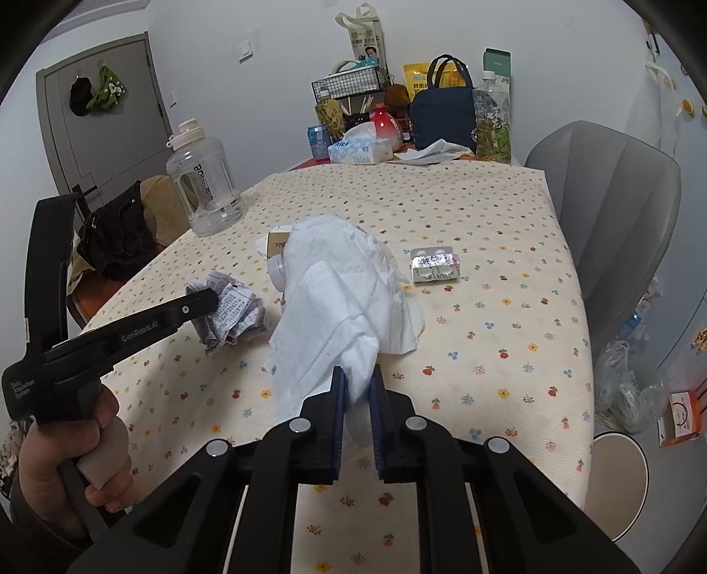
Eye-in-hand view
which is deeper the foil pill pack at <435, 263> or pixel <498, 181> In terms of distance to the camera, between the foil pill pack at <435, 263> and pixel <498, 181> the larger belongs to pixel <498, 181>.
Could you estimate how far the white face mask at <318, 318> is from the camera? The range from the camera to the white face mask at <318, 318> is 14.4 cm.
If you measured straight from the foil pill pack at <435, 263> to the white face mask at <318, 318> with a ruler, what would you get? The straight-line distance between the foil pill pack at <435, 263> and the white face mask at <318, 318> is 12.5 cm.
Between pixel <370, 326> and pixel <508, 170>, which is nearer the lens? When pixel <508, 170> and pixel <370, 326> are compared by distance to the camera, the closer is pixel <370, 326>.
